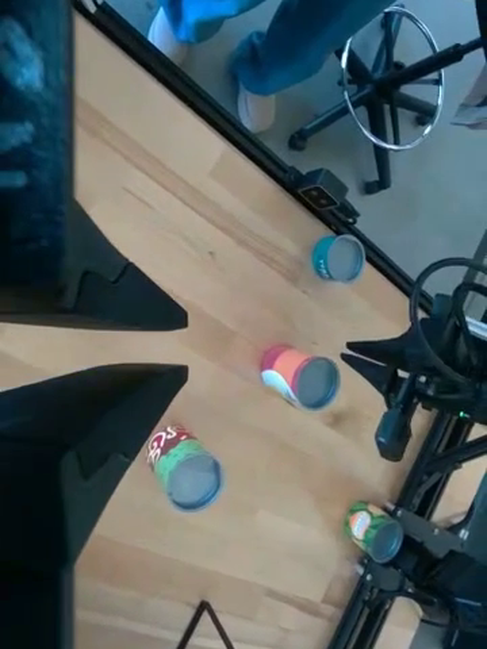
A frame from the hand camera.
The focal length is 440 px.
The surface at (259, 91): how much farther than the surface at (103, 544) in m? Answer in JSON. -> {"estimate_m": 0.74}
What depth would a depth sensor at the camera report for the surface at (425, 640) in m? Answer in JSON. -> {"estimate_m": 2.11}
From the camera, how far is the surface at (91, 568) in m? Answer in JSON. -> {"estimate_m": 0.51}
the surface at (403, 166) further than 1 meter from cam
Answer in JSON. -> {"estimate": true}
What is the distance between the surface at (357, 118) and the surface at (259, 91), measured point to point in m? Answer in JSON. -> {"estimate_m": 0.48}
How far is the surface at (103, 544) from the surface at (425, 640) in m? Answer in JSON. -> {"estimate_m": 2.25}
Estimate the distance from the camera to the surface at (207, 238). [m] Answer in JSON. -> {"estimate_m": 0.52}
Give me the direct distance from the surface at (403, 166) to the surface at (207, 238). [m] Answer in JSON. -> {"estimate_m": 1.46}
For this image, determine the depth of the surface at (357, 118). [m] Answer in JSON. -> {"estimate_m": 1.55}
